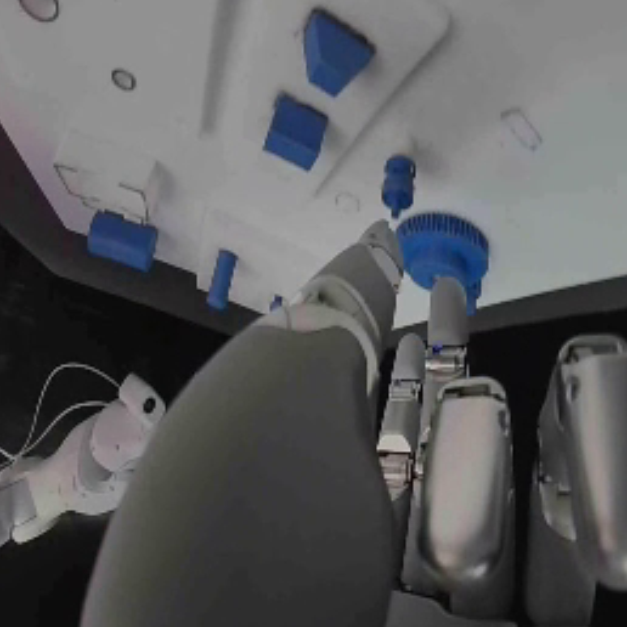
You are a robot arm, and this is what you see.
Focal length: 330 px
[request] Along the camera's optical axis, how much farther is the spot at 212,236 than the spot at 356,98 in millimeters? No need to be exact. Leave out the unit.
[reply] 127
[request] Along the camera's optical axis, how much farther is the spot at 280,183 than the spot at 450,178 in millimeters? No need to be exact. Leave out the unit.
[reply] 31
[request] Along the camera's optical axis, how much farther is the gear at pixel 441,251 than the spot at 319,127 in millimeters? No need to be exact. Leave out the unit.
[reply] 44
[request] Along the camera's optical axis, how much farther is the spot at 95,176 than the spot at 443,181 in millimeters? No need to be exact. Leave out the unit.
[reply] 33
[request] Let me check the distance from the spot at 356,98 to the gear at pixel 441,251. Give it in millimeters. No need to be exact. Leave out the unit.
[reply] 85
